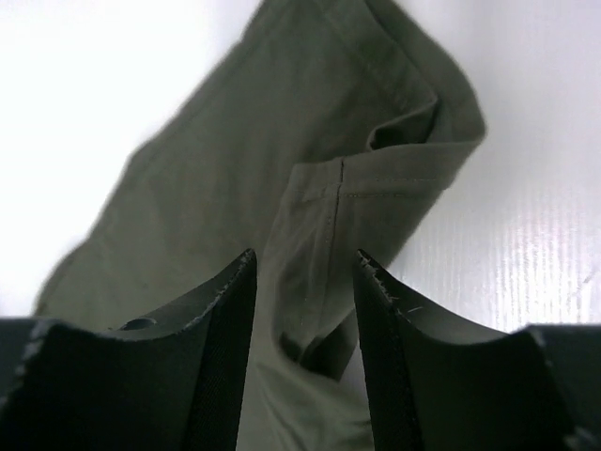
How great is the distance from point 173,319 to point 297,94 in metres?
0.173

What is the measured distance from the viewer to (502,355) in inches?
1.60

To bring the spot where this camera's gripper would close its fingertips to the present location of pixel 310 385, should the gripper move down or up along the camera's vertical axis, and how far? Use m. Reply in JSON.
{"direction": "down", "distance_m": 0.081}

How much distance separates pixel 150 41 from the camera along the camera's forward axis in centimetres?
25.2

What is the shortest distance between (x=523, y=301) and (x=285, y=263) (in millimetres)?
133

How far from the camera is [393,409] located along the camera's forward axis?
77 millimetres

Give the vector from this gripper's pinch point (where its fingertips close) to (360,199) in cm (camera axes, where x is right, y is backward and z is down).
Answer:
(3.1, -5.0, -3.2)

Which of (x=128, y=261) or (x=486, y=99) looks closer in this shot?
(x=486, y=99)

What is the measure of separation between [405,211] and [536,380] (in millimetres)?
168

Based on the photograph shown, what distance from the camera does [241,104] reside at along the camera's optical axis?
0.236m

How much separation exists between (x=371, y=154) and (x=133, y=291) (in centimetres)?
21.3

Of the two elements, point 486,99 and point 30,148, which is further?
point 30,148

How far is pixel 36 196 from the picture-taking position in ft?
1.000

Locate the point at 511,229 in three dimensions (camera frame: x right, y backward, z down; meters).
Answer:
(0.109, -0.194, 0.002)

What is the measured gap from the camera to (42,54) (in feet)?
0.935

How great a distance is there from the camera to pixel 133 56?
0.258 metres

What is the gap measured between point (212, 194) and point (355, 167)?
0.338 feet

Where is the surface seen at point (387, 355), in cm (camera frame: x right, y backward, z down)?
(1.8, -8.3, 2.9)

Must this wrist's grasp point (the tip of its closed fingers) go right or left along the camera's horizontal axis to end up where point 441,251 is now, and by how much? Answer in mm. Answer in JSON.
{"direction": "right", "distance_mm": 78}

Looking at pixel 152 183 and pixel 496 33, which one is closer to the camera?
pixel 496 33

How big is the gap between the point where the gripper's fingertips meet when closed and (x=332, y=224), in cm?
6.2

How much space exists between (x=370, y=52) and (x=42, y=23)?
258 mm

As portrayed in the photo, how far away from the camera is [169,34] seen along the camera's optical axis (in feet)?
0.809

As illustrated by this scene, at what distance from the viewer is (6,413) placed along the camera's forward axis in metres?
0.032

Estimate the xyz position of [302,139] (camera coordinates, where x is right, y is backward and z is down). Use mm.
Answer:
(-2, -223, -53)
